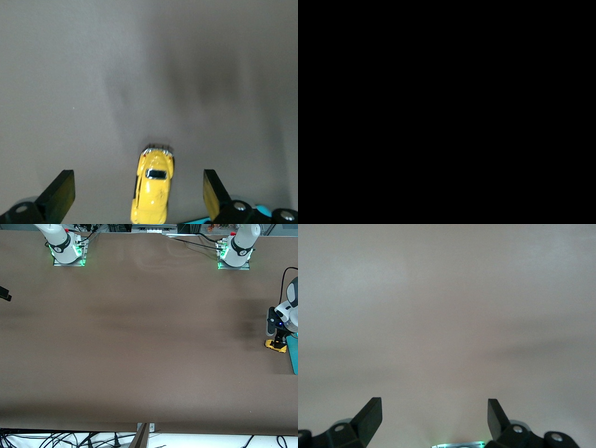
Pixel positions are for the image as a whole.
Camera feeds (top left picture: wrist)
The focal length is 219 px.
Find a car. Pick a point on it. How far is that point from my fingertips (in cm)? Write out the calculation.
Where the fingertips would meet: pixel (139, 173), depth ≈ 16.4 cm
Car: pixel (152, 189), depth ≈ 26.6 cm
Forward = object depth - fingertip depth = 26.6 - 16.4 = 10.2 cm
Right of the fingertips ≈ 1.0 cm
Down from the fingertips ≈ 5.9 cm
Total distance = sqrt(forward^2 + right^2 + down^2) = sqrt(10.2^2 + 1.0^2 + 5.9^2) = 11.8 cm
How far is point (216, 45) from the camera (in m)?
0.266
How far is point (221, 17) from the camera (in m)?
0.261
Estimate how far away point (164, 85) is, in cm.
27.3
